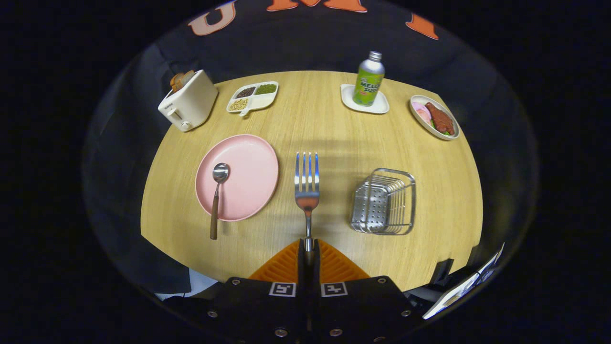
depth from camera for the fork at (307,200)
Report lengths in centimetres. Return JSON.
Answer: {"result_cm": 15}
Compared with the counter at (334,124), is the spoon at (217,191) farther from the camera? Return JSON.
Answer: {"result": false}
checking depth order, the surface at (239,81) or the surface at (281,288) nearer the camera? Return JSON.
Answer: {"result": "surface at (281,288)"}
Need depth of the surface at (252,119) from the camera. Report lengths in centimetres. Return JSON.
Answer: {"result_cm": 39}
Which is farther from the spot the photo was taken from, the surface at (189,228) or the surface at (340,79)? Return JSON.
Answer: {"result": "surface at (340,79)"}
